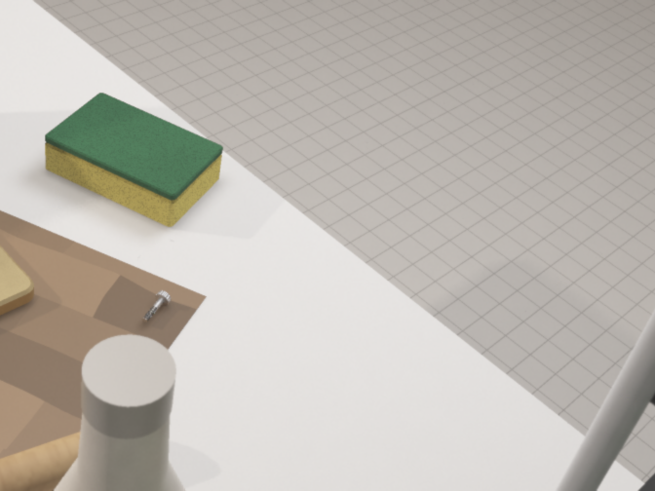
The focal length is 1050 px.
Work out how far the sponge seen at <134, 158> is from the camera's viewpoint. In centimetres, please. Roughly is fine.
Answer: Roughly 73 cm.
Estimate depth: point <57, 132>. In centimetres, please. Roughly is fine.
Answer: Roughly 74 cm.
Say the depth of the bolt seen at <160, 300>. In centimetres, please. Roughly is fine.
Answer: Roughly 67 cm.
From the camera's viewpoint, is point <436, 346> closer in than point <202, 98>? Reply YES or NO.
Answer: YES.
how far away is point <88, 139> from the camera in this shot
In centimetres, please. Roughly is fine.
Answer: Roughly 74 cm.
